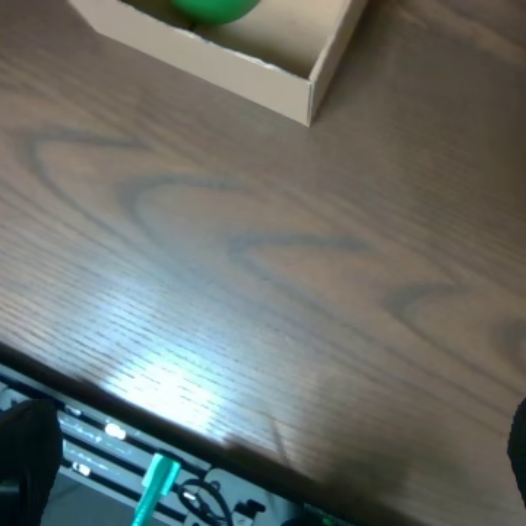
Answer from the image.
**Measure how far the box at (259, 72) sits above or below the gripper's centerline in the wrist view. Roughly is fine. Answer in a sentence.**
In the tool frame, the up-or-down offset from the tool line to the box is 6 centimetres up.

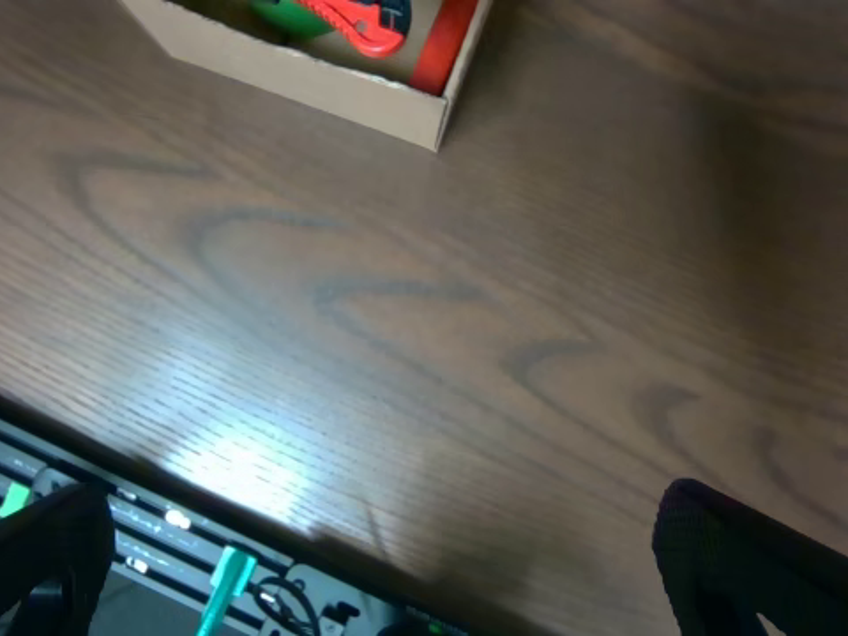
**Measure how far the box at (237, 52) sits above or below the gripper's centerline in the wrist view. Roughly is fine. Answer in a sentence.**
In the tool frame, the up-or-down offset from the tool line to the box is 7 centimetres up.

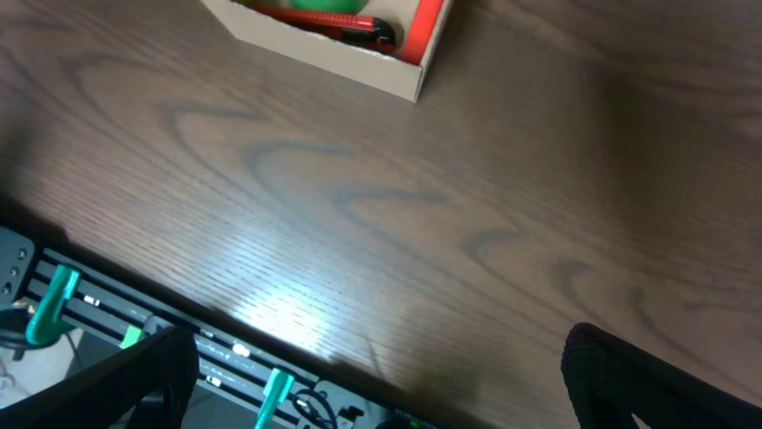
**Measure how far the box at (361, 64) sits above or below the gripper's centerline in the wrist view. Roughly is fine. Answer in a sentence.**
In the tool frame, the up-or-down offset from the tool line to the box is 5 centimetres up.

